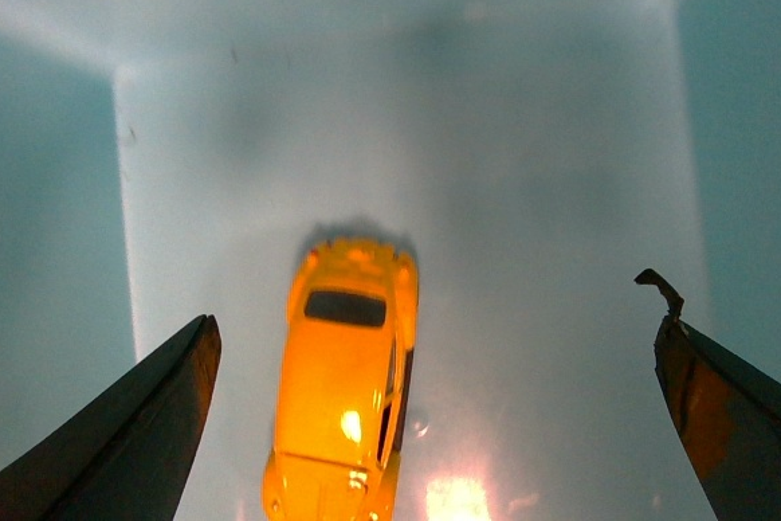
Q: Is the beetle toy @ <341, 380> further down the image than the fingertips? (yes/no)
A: yes
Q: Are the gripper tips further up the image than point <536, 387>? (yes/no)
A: yes
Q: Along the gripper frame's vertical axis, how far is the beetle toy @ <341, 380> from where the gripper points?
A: down 6.2cm
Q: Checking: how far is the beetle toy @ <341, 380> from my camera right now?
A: 16.8cm
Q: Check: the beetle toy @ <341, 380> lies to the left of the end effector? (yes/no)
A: yes
